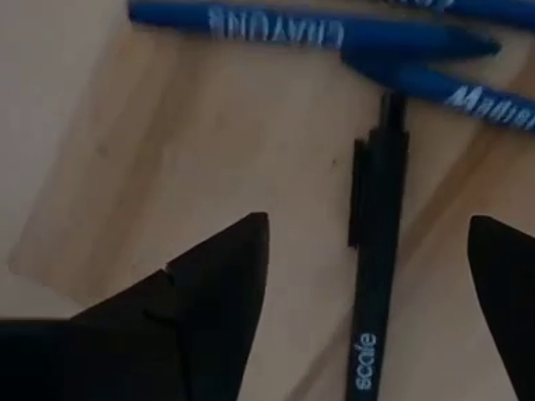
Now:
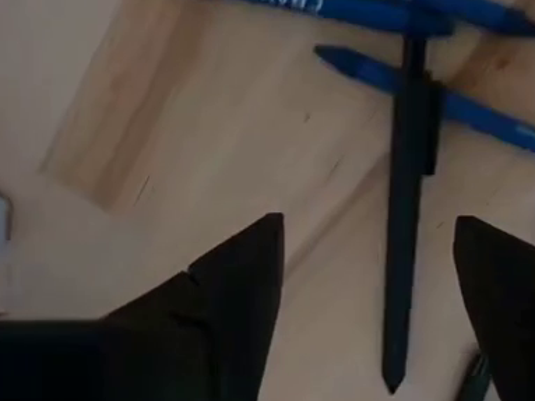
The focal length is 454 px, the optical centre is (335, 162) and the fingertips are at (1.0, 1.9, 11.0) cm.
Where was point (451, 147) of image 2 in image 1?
[521, 170]
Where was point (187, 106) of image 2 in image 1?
[188, 169]
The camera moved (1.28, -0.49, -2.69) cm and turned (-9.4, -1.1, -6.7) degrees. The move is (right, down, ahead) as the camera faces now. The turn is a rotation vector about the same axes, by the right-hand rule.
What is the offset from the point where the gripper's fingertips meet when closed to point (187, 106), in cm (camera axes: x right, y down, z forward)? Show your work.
Same point in image 1: (188, 169)
Lens distortion: small
Corrected for the turn = (188, 169) rotated by (9.4, 1.1, 6.7) degrees = (200, 77)
Parallax in y = 77 - 106 = -29 px
Pixels from centre = 77 - 162 = -85 px
Depth = (focal length * move down - pixels from centre * move ahead) / parallax = (454 * (-0.49) - (-85) * (-2.69)) / (-29) = (-222.46 - 228.65) / (-29) = -451.11 / (-29) = 15.6 cm
Right of the camera = (x - centre x) * depth / focal length = (187 - 335) * 15.6 / 454 = -5.1 cm
Down from the camera = (y - centre y) * depth / focal length = (106 - 162) * 15.6 / 454 = -1.9 cm
Offset = (right, down, depth) - fingertips = (-5.1, -1.9, 15.6) - (1.0, 1.9, 11.0) = (-6.1, -3.8, 4.6) cm
If I closed now, would that point be between the fingertips? no
